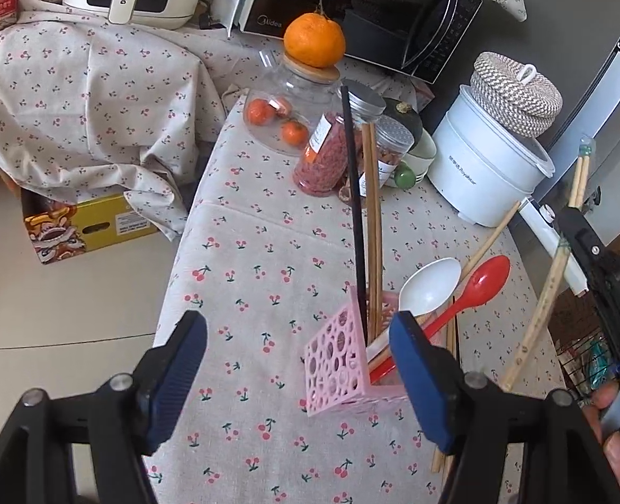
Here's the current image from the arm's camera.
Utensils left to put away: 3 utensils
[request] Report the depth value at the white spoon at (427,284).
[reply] Around 21.7 cm
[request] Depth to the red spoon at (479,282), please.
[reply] Around 20.9 cm
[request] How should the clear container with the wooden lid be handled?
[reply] Hold it steady by its body rather than lifting it by the lid, and keep it upright.
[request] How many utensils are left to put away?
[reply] There are 3 utensils left to put away.
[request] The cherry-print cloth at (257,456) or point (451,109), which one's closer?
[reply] The cherry-print cloth at (257,456)
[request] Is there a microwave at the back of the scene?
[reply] Yes, there is a microwave at the back.
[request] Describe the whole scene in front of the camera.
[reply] A table with a patterned cloth holds a holder of utensils, with jars, fruit and kitchen appliances toward the back. Dark gripper fingers reach in from the bottom of the view, and a printed box sits on the floor to the left.
